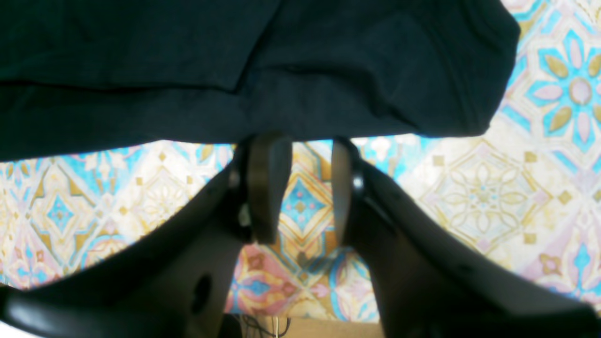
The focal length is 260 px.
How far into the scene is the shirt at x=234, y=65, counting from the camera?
It's 19.4cm away.
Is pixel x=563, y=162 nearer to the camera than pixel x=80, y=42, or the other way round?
The nearer one is pixel x=563, y=162.
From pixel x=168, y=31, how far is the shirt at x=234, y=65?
Approximately 6.6cm.
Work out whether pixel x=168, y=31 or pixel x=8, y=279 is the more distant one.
That would be pixel x=8, y=279.
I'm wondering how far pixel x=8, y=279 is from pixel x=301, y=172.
roughly 36.9cm
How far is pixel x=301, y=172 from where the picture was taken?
Around 19.7cm.
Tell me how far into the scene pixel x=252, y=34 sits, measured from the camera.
The depth is 19.2cm.
